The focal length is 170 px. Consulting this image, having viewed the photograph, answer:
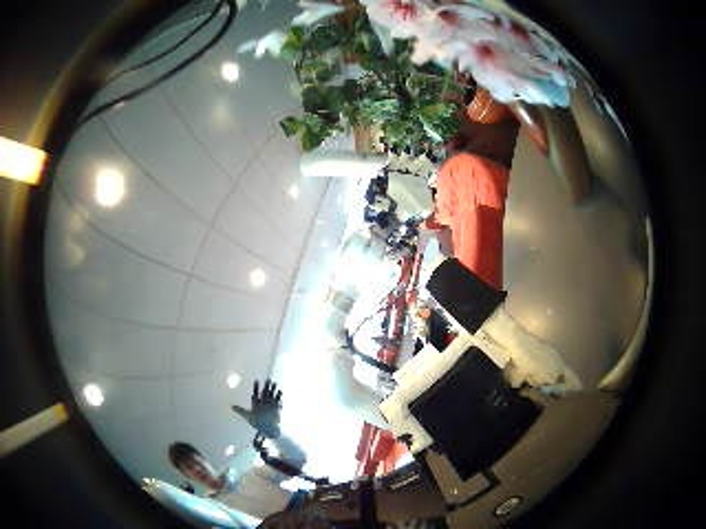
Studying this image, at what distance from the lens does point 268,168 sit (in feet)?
6.803

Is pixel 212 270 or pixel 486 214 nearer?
pixel 486 214

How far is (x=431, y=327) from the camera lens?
3.177 ft

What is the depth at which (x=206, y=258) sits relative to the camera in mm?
1423

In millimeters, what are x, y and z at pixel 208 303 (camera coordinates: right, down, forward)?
(-1549, 473, 1477)

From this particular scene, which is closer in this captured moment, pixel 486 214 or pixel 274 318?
pixel 486 214

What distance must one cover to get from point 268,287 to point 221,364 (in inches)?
53.37

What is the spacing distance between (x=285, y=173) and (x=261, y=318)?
2.424m

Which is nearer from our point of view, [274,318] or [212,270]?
[212,270]

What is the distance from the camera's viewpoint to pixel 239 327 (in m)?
1.951

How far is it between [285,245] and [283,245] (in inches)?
2.94

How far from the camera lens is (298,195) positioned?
2.987m

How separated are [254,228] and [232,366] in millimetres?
1994

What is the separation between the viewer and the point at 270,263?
2.512 meters

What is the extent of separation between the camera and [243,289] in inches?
79.31

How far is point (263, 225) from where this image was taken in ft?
7.347

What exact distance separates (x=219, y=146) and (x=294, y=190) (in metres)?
1.627

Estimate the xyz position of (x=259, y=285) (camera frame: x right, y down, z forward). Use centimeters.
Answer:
(-132.8, 37.3, 231.0)

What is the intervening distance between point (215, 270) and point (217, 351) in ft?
3.401

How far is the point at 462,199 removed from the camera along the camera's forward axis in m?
1.433

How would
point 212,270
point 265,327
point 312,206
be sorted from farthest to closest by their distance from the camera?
point 312,206 > point 265,327 > point 212,270

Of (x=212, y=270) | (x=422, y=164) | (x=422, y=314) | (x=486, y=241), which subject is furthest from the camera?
(x=212, y=270)

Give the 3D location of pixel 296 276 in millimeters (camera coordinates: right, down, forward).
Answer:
(-1025, 322, 3261)
